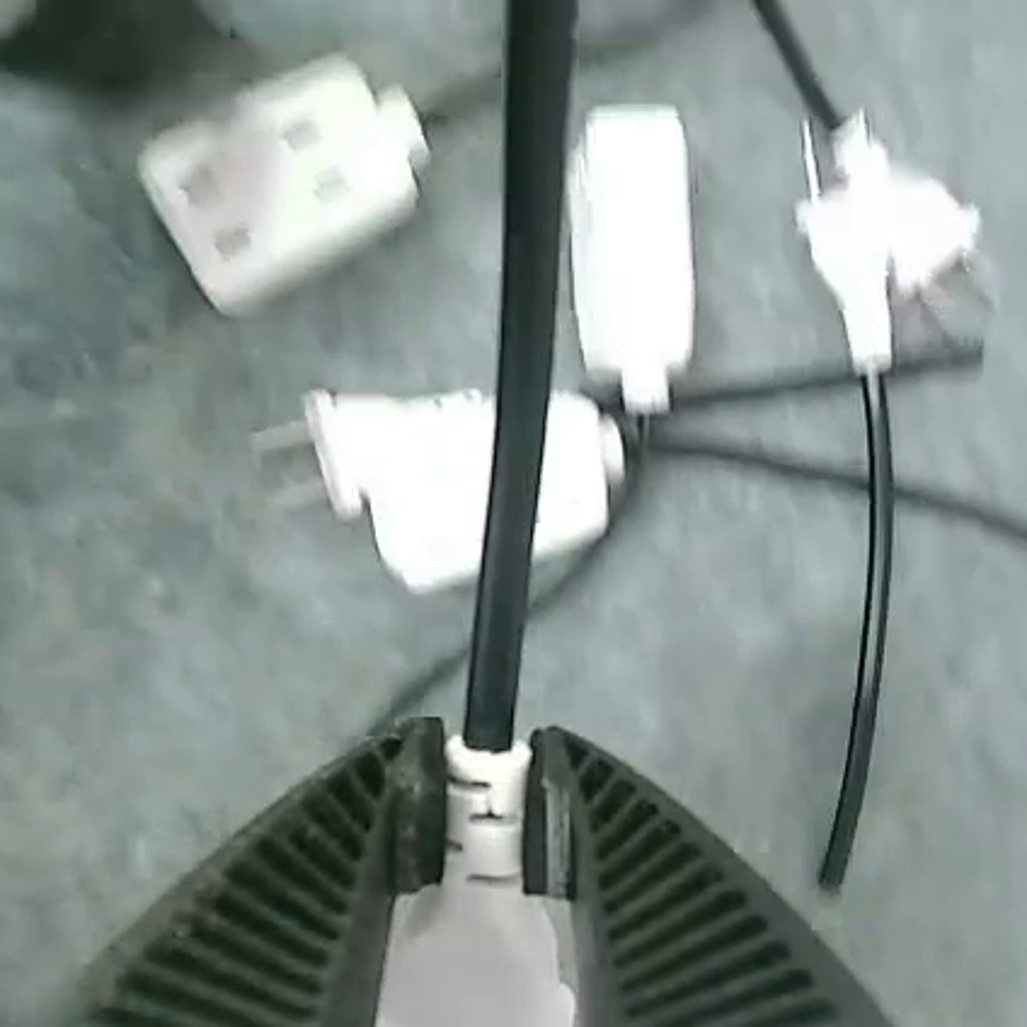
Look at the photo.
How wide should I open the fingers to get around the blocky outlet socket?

1.7 inches

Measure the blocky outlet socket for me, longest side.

2.5 inches

